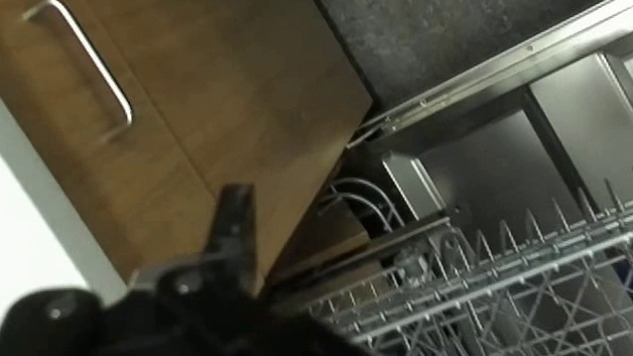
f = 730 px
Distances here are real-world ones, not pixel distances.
Input: Can you measure the spot at pixel [260, 118] to the spot at pixel [443, 194]?
Output: 401 mm.
Input: What is the distance between the camera and the spot at pixel [260, 118]?
Output: 787 mm.
Input: Is it more than 300 mm from the camera to the spot at pixel [160, 44]? Write 1 for yes and 0 for no.
Output: 1
Input: Which of these is closer to the viewer: the spot at pixel [443, 194] or the spot at pixel [46, 150]?
Output: The spot at pixel [46, 150].
